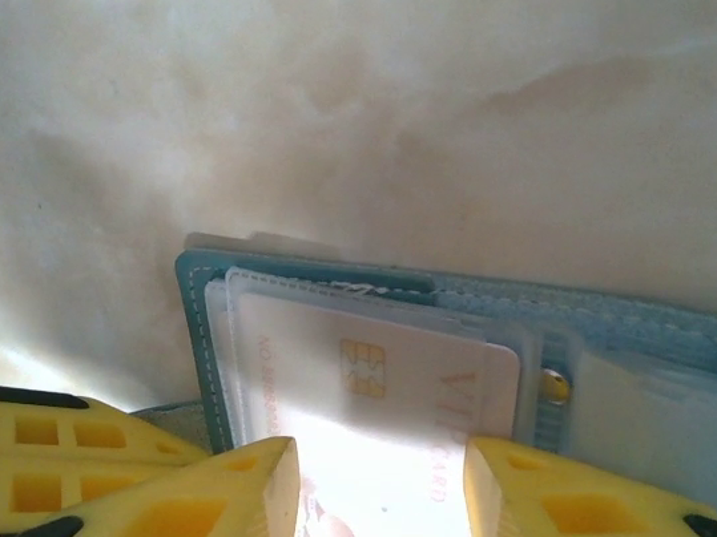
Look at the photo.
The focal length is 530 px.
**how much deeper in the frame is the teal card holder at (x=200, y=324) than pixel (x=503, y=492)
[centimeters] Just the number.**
4.8

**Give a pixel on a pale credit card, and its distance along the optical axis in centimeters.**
(x=381, y=398), 9.7 centimetres

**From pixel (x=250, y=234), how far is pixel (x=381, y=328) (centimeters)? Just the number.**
3.4

